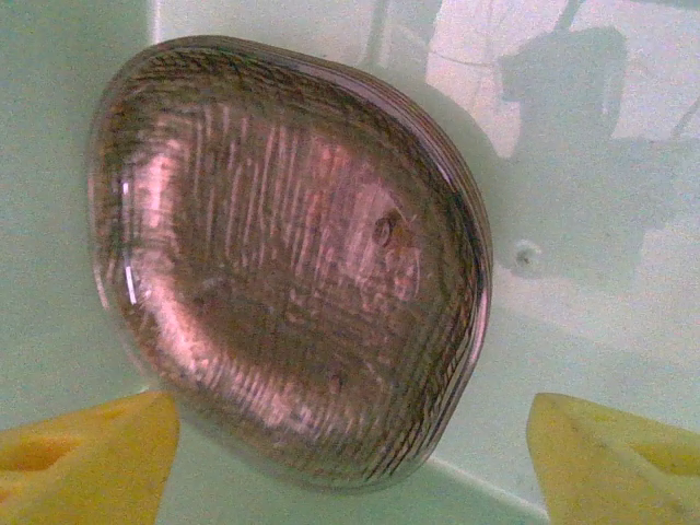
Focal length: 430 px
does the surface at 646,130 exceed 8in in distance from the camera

no

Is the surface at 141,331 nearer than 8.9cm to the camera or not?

no

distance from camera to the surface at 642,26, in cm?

Looks like 10.5cm.

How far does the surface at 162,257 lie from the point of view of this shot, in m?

Depth: 0.172m.

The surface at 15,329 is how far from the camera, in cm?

The depth is 15.3cm.

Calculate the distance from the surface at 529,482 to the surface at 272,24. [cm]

Looks like 19.3cm.

